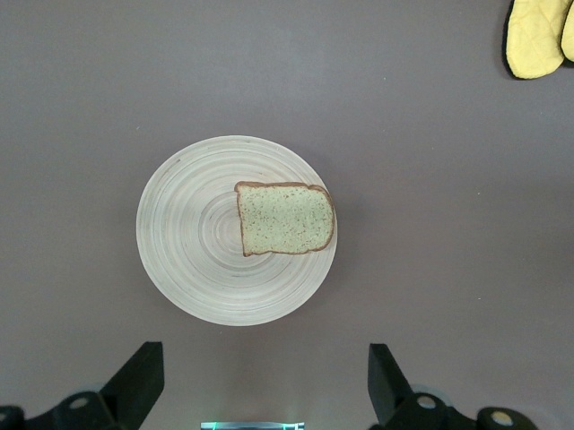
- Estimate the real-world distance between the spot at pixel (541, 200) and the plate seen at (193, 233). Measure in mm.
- It's about 570mm.
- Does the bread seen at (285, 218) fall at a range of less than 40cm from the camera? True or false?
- False
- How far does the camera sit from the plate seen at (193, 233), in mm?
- I'd estimate 544mm.
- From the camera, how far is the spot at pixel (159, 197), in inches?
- Close to 20.0in.
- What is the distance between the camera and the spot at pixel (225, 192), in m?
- The camera is 0.532m from the spot at pixel (225, 192).
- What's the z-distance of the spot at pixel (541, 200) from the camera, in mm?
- The camera is 569mm from the spot at pixel (541, 200).
